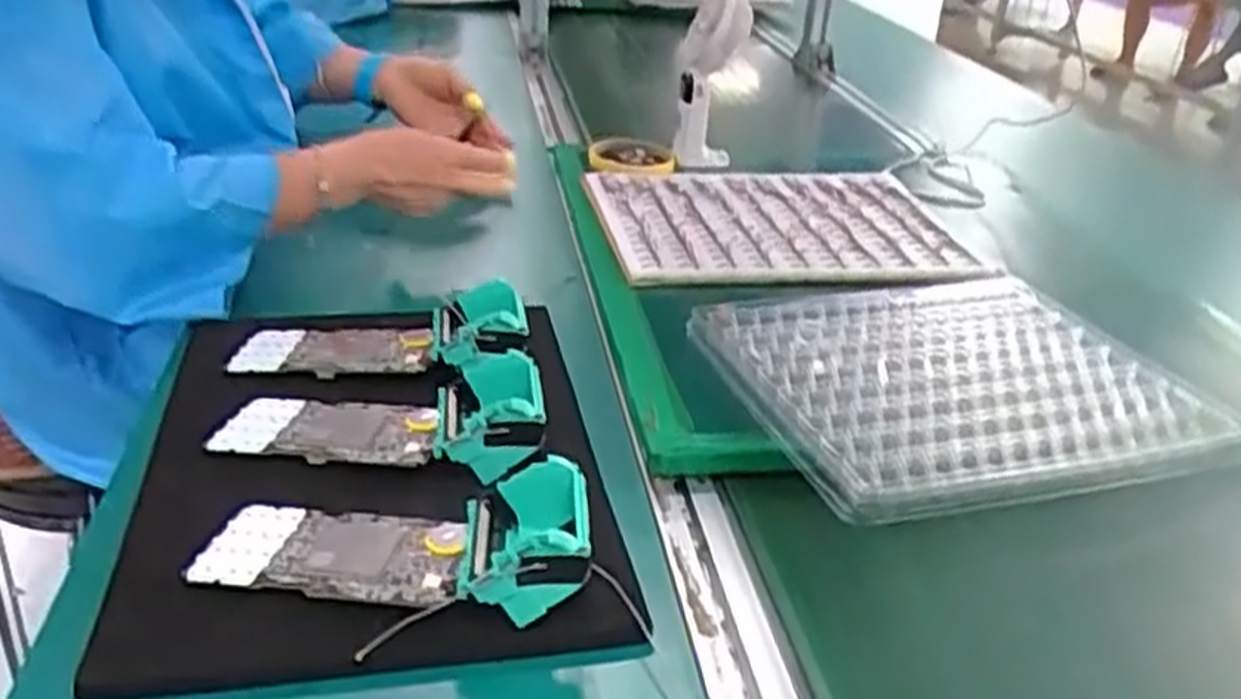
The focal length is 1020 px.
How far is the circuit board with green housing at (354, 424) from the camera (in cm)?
59.8
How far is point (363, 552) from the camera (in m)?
0.462
